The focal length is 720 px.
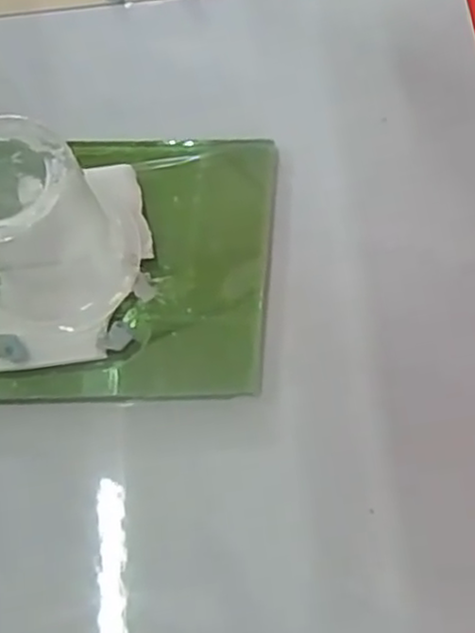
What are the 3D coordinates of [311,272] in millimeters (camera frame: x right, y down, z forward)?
(17, -10, 168)

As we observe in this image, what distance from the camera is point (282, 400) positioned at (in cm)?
15.6

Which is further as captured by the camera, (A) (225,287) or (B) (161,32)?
(B) (161,32)

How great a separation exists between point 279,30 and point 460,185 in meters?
0.07

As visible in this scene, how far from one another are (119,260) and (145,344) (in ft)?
0.07

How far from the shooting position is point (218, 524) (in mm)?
151

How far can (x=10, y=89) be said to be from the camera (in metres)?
0.19

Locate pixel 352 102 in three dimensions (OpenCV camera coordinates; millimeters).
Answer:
(29, -54, 181)

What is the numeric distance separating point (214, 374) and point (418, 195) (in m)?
0.07

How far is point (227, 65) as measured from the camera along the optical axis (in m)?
0.19

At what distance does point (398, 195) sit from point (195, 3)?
80 mm

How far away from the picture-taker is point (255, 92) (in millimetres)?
187

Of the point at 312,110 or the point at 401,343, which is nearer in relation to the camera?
the point at 401,343

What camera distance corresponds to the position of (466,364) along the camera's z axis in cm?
15.7

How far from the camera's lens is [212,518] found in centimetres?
15.1

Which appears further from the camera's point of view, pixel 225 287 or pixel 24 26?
pixel 24 26

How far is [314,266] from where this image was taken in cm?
16.8

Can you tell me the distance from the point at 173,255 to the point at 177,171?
22 mm

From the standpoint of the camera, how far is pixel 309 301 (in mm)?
165

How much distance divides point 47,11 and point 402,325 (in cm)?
13.0

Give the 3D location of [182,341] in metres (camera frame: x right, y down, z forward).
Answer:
(-0.012, 0.006, 0.159)
